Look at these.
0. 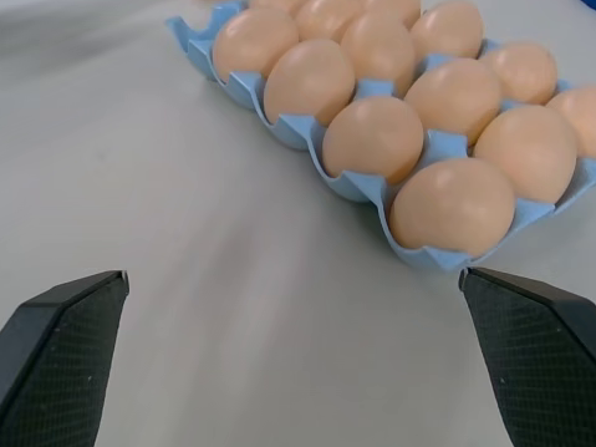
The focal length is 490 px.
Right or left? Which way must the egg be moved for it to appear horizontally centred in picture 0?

Left

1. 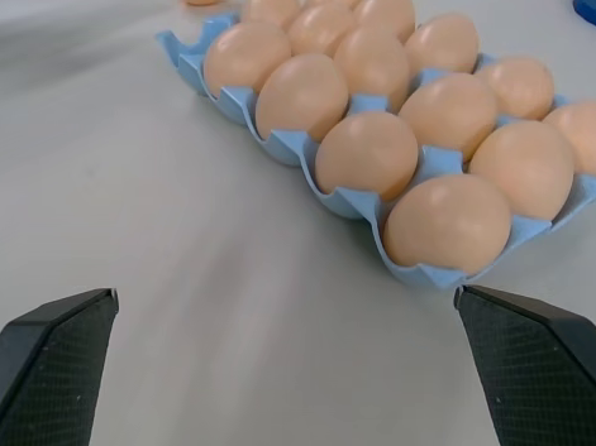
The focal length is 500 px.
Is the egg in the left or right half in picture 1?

Right

